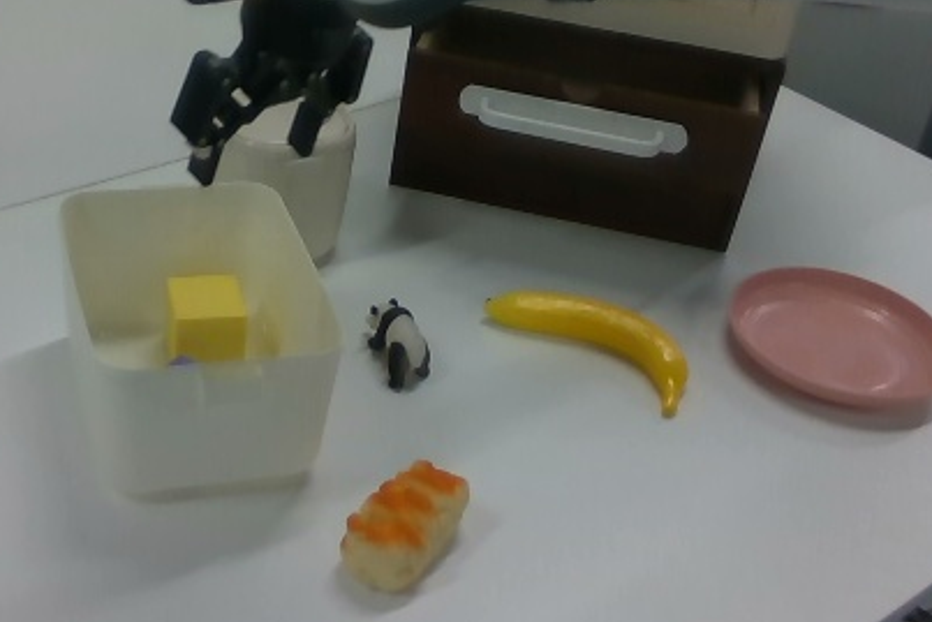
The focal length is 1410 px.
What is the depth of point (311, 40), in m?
0.878
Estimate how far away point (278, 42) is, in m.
0.881
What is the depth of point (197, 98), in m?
0.896
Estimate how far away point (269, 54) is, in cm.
89.9
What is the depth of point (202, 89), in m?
0.893
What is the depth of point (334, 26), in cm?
87.7
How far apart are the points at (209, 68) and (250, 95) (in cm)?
4.6
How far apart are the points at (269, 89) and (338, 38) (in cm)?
6.0
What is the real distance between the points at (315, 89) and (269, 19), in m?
0.085
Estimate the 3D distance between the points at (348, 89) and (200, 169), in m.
0.123
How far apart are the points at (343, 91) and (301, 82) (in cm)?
5.6
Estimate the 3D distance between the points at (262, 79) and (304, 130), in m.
0.100
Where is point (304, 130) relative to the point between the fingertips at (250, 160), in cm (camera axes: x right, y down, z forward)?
3.7, -2.2, 1.4
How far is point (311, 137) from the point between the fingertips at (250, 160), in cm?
4.7
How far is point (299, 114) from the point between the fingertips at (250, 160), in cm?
5.0
